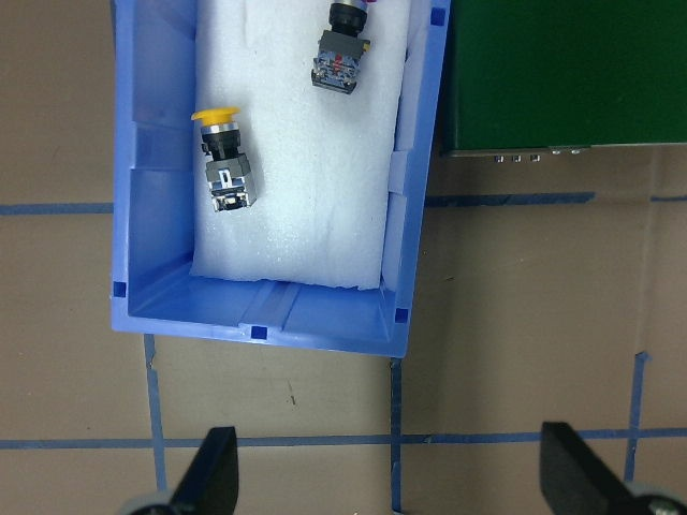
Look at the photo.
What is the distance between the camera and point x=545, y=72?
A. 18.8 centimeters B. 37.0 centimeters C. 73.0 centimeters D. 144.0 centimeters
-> B
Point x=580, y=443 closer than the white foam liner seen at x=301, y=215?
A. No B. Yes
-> B
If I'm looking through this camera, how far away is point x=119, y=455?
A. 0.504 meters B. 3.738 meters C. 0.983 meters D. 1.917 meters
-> A
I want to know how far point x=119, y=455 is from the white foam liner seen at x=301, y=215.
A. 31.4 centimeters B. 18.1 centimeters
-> A
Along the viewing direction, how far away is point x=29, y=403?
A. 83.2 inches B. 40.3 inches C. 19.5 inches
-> C
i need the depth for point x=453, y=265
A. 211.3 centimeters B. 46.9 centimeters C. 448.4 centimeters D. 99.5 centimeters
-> B
